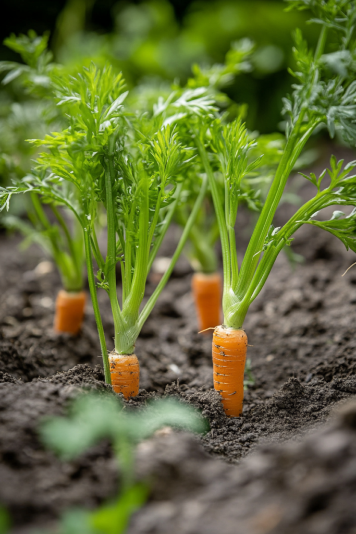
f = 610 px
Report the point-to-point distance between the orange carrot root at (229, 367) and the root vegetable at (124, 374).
3.9 inches.

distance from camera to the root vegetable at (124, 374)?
22.4 inches.

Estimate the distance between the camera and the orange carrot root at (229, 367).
22.8 inches.

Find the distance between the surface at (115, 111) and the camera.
22.1 inches.

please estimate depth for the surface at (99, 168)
22.3 inches.

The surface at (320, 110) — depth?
21.9 inches.

